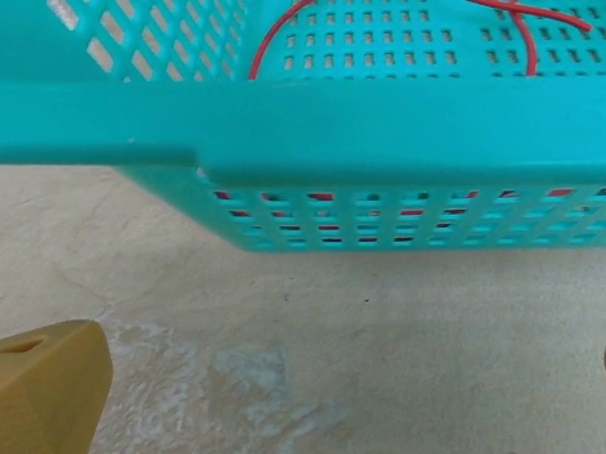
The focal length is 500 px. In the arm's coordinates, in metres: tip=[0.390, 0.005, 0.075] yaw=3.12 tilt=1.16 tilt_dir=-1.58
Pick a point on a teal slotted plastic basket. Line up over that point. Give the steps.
Teal slotted plastic basket: at (330, 124)
Going straight down, the gripper lands at: (358, 413)
Error right in the image ≈ -0.001 m
Error up in the image ≈ 0.011 m
Image right, in the arm's axes = (cos(yaw), sin(yaw)) = (cos(3.12), sin(3.12)) = (-1.000, 0.022)
Image up, in the arm's axes = (-sin(yaw), cos(yaw)) = (-0.022, -1.000)
Move = error right * image right + error up * image up = -0.001 * (-1.000, 0.022) + 0.011 * (-0.022, -1.000) = (0.001, -0.011) m
Goal = tip + move = (0.390, 0.005) + (0.001, -0.011) = (0.391, -0.006) m
Length of the move = sqrt(0.001^2 + (-0.011)^2) = 0.011 m
Lined up before moving (within 0.02 m)? 0.011 < 0.02, so yes
